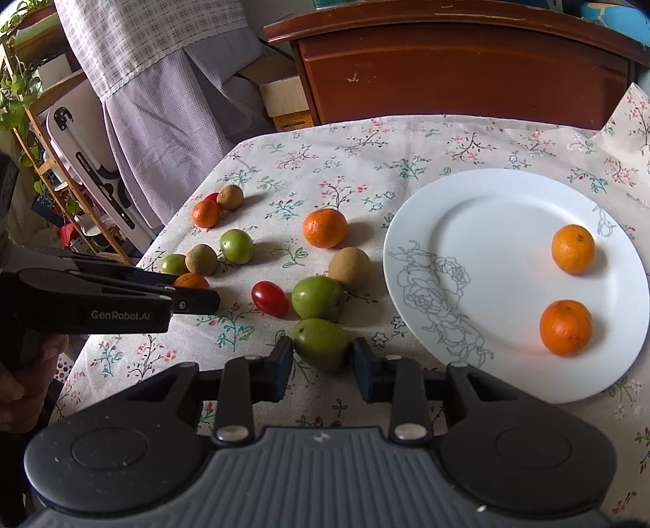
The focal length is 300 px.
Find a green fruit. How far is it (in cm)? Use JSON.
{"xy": [320, 343], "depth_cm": 13.7}
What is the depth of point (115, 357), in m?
0.210
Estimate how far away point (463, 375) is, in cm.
7.9
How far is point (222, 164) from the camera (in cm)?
39.2
